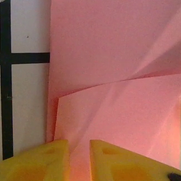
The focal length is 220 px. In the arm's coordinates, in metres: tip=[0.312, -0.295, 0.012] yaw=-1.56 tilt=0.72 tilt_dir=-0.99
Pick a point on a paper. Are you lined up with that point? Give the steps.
Paper: at (126, 34)
Where the gripper would land if lowered vertically: (74, 147)
Error right in the picture ≈ 0.032 m
Error up in the picture ≈ 0.050 m
Picture right, in the arm's axes = (cos(yaw), sin(yaw)) = (cos(-1.56), sin(-1.56)) = (0.011, -1.000)
Picture up, in the arm's axes = (-sin(yaw), cos(yaw)) = (1.000, 0.011)
Move = error right × picture right + error up × picture up = 0.032 × (0.011, -1.000) + 0.050 × (1.000, 0.011) = (0.050, -0.031) m
New position = tip + move = (0.312, -0.295) + (0.050, -0.031) = (0.362, -0.326) m
Distance to move = √(0.050² + (-0.031)²) = 0.059 m
Lined up (within 0.02 m)? 0.059 ≥ 0.02, so no
